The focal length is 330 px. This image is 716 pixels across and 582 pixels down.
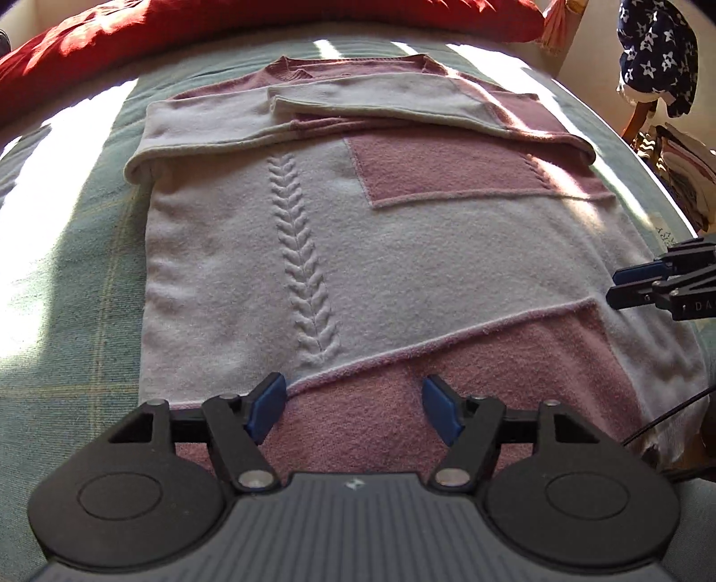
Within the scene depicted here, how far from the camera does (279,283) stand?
18.2cm

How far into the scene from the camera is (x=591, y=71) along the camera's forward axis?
3.431 ft

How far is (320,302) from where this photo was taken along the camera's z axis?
0.584 feet

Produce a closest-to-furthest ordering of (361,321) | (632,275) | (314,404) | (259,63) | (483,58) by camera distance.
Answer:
(314,404) < (361,321) < (632,275) < (259,63) < (483,58)

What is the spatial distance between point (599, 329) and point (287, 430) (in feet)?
0.70

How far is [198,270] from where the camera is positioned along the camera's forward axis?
0.596 ft

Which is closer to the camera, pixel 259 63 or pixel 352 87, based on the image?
pixel 352 87

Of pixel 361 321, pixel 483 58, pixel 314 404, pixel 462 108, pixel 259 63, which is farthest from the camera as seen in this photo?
pixel 483 58

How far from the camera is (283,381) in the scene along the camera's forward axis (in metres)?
0.14

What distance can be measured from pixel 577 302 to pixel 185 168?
29.7 cm

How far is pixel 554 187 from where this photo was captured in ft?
0.83

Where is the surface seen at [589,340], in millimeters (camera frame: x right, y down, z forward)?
(159, 26, 183)

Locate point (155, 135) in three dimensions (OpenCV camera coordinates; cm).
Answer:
(-17.6, -14.7, 23.0)

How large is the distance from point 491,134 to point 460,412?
0.28 metres

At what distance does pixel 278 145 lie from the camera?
0.773 feet

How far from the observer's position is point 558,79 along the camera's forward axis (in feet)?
4.19

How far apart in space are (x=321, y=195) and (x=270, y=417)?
14.8 cm

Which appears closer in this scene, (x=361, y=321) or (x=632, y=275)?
(x=361, y=321)

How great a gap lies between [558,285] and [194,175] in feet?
0.89

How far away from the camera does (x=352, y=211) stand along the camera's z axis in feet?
0.69

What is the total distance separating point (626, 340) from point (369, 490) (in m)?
0.25

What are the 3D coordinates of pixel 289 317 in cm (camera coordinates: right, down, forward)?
(-3.4, 0.8, 17.3)

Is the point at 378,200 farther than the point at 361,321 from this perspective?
Yes
